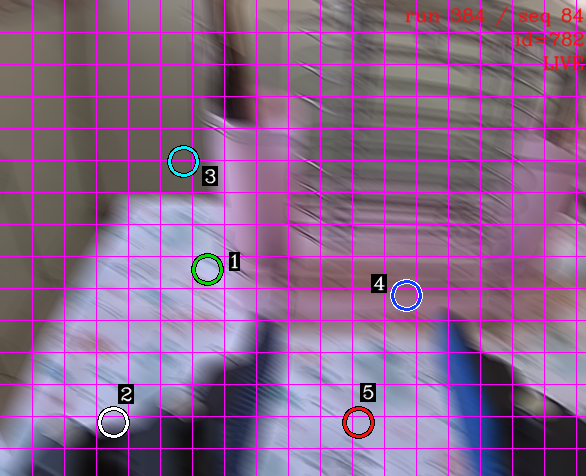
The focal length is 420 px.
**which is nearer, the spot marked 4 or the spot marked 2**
The spot marked 2.

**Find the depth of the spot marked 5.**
Approx. 25.3 cm.

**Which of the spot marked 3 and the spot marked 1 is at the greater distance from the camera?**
The spot marked 3.

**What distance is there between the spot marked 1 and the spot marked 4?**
Approx. 17.8 cm.

